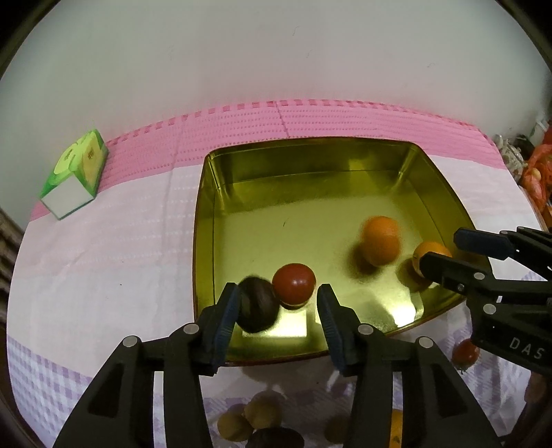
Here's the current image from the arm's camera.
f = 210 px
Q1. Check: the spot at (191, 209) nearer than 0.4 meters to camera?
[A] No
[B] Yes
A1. B

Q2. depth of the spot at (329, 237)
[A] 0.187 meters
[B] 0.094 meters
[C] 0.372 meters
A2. A

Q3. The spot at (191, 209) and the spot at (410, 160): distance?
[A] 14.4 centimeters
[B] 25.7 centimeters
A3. B

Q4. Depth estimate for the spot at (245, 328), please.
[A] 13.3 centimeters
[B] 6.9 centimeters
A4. A

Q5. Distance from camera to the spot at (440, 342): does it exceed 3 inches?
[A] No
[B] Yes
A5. B

